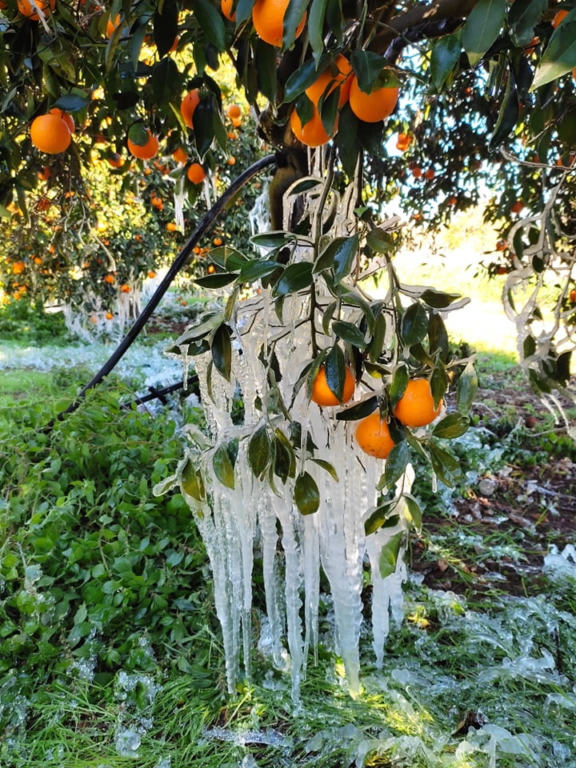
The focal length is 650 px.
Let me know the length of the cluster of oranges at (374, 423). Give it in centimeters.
The longest visible dimension of the cluster of oranges at (374, 423) is 21.8 cm.
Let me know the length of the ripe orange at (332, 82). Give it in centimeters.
The longest visible dimension of the ripe orange at (332, 82) is 8.1 cm.
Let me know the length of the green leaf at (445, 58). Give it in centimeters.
The longest visible dimension of the green leaf at (445, 58) is 8.0 cm.
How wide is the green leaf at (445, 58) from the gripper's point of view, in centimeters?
The green leaf at (445, 58) is roughly 3.8 cm across.
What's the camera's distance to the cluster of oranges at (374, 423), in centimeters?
In camera coordinates, the cluster of oranges at (374, 423) has a depth of 119.7 cm.
